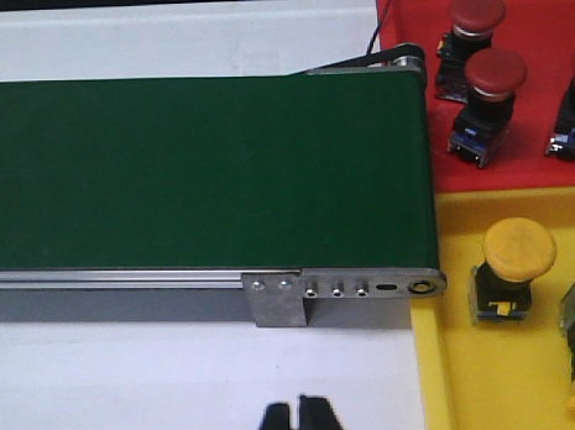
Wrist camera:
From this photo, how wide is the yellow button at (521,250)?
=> 0.036 m
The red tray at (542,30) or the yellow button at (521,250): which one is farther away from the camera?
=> The red tray
